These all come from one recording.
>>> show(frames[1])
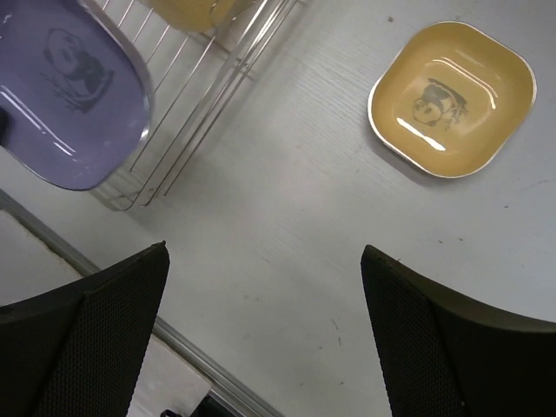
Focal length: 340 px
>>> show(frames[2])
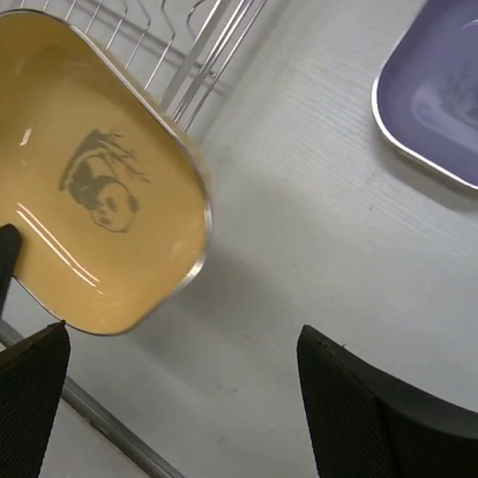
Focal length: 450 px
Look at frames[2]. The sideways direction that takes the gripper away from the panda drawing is right.
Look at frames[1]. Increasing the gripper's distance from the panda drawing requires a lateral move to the left.
